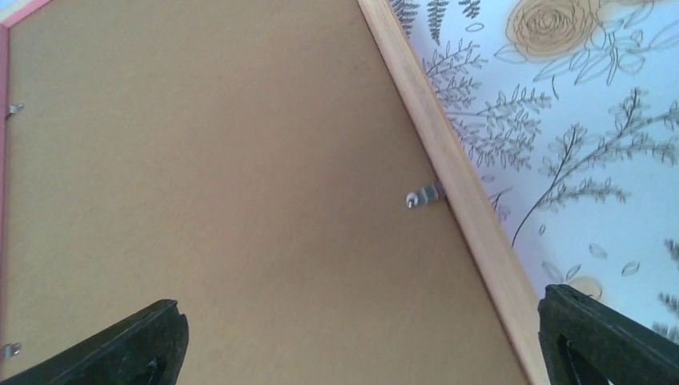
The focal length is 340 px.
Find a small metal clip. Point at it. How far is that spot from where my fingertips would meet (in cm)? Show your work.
Where the fingertips would meet: at (347, 318), depth ≈ 9.5 cm
Small metal clip: at (432, 192), depth ≈ 17.1 cm
Forward = object depth - fingertip depth = 17.1 - 9.5 = 7.6 cm
Right of the fingertips ≈ 4.4 cm
Down from the fingertips ≈ -3.5 cm
Distance = √(forward² + right² + down²) = √(7.6² + 4.4² + (-3.5)²) = 9.5 cm
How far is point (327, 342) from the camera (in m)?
0.172
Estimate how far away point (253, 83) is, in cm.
23.0
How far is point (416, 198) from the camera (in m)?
0.173
